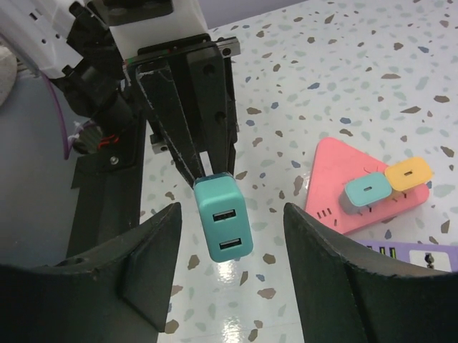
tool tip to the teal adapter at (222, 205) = 0.6 centimeters
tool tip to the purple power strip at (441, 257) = 24.4 centimeters
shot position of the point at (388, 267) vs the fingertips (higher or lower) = lower
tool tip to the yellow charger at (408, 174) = 21.6 centimeters
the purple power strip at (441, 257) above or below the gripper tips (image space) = below
